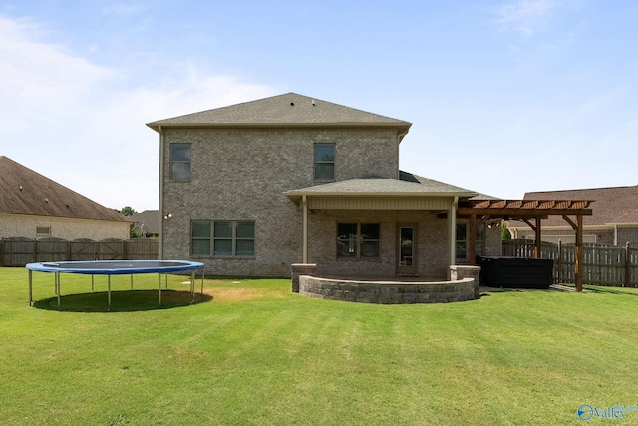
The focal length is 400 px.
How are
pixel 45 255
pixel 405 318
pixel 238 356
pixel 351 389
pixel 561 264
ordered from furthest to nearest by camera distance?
pixel 45 255, pixel 561 264, pixel 405 318, pixel 238 356, pixel 351 389

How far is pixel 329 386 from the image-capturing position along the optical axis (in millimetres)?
4758

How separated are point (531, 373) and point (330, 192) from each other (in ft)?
26.9

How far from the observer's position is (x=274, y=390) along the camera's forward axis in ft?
15.1

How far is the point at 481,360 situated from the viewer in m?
5.81

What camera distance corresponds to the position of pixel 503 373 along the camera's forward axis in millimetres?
5289

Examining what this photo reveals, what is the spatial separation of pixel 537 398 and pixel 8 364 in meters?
6.73

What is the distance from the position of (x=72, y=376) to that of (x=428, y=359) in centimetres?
478

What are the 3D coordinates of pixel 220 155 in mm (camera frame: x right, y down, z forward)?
(-4044, -2381, 16281)

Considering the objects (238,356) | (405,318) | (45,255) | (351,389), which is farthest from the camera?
(45,255)

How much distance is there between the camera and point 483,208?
13094 mm

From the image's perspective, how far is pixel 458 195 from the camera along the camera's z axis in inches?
487

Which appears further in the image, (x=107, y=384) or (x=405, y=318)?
(x=405, y=318)

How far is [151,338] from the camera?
670cm

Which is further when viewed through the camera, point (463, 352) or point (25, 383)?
point (463, 352)

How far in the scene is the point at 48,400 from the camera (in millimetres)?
4270

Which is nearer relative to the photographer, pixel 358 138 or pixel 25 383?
pixel 25 383

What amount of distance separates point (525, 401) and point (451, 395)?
80 centimetres

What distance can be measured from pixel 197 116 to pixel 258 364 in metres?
13.6

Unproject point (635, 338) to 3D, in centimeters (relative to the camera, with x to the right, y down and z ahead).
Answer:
(587, 233, 733)

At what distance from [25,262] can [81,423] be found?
2346 centimetres

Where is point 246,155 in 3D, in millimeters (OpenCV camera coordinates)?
(-2965, -2372, 16219)

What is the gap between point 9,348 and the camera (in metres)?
6.05
